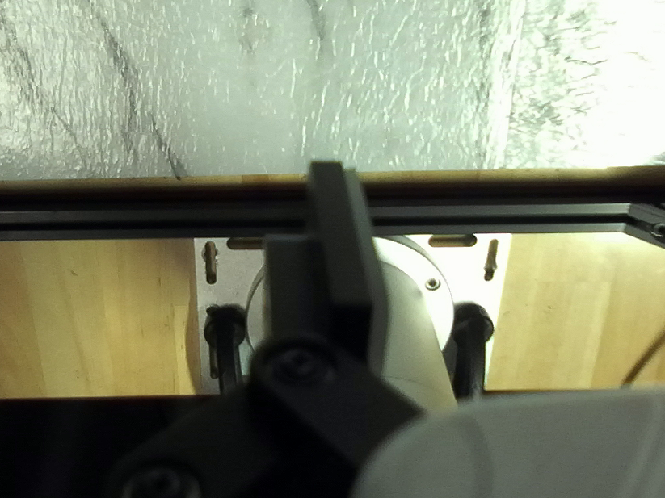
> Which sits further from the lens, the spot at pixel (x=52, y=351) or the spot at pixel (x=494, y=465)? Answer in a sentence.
Of the spot at pixel (x=494, y=465) and the spot at pixel (x=52, y=351), the more remote from the camera is the spot at pixel (x=52, y=351).
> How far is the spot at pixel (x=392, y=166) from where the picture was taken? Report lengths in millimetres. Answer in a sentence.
The camera sees the spot at pixel (x=392, y=166) at a depth of 498 mm.
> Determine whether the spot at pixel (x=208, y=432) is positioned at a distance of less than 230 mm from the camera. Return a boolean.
True
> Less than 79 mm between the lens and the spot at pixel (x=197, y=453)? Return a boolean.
False
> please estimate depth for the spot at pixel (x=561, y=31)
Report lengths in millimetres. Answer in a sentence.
The camera is separated from the spot at pixel (x=561, y=31) by 464 mm.
